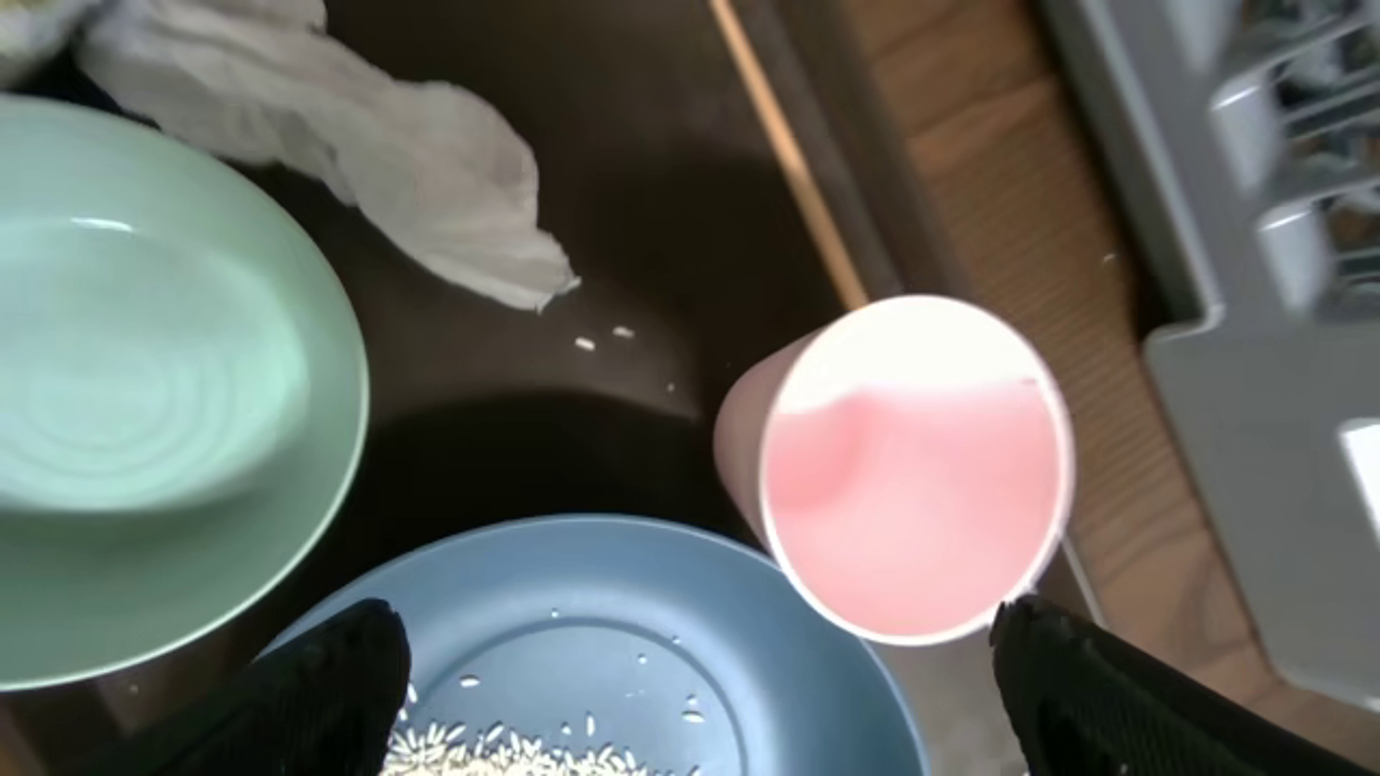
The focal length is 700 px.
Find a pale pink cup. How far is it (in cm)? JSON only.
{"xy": [917, 466], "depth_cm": 20.5}
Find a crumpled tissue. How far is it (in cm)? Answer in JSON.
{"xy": [369, 130], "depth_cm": 19.7}
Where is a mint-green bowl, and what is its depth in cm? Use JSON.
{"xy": [149, 389], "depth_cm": 18.6}
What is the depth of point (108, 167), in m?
0.159
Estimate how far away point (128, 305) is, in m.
0.183
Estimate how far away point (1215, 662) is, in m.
0.279
